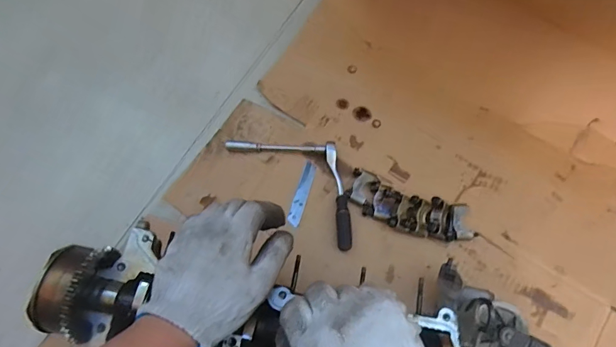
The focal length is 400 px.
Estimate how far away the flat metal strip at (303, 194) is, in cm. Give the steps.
Edge pixels: (312, 163), (291, 225)
True span: about 9.2 cm
Apparent span = sqrt((312 - 291)^2 + (225 - 163)^2) = 65 px
Depth = focal length * true span / apparent span = 400 * 9.2 / 65 = 56.6 cm
